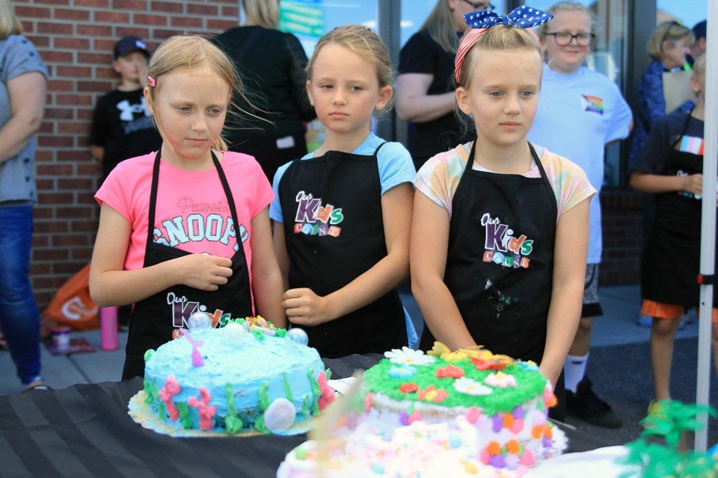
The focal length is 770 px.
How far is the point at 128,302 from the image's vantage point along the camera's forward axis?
2113 millimetres

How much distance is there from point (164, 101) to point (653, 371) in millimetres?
3098

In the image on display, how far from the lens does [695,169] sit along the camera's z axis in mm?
3969

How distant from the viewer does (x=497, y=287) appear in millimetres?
2105

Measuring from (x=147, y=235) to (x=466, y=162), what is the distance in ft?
2.97

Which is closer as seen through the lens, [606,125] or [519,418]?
[519,418]

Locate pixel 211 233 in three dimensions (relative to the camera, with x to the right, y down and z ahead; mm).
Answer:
(-413, -16, 2150)

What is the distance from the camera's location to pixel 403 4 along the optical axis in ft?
21.7

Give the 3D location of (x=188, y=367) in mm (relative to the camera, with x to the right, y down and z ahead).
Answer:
(-346, 261, 1566)

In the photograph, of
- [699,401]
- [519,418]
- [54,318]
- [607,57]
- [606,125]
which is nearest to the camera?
[519,418]

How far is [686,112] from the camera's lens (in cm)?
414

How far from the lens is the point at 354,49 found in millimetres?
2297

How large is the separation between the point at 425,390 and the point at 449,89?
9.54 feet

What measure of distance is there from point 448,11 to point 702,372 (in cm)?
216

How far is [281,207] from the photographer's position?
8.11 feet

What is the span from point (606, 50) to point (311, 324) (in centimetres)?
642

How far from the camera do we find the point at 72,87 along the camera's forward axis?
5.30 metres

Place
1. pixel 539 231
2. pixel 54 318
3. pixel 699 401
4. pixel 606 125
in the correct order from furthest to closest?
1. pixel 54 318
2. pixel 606 125
3. pixel 699 401
4. pixel 539 231

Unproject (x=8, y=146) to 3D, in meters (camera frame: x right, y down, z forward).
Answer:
(-1.75, -0.46, 3.84)

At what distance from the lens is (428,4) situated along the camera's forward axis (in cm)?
665

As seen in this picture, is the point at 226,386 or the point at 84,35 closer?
the point at 226,386

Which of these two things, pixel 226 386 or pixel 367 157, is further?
pixel 367 157

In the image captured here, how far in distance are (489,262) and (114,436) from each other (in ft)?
3.50
